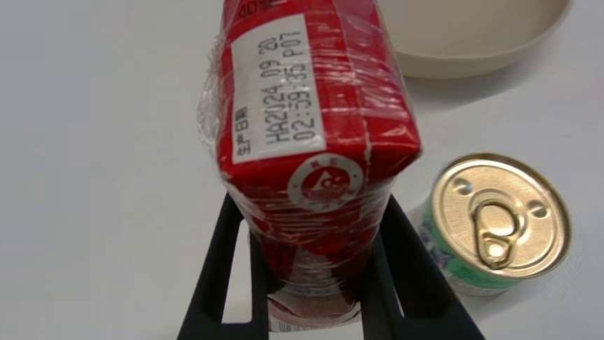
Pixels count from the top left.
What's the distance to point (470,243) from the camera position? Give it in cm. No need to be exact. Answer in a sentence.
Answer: I'd say 21 cm.
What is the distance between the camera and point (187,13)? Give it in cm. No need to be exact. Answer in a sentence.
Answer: It's roughly 33 cm from the lens.
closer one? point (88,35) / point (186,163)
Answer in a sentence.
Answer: Point (186,163) is closer to the camera.
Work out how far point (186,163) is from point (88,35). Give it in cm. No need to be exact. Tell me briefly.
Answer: ~13 cm
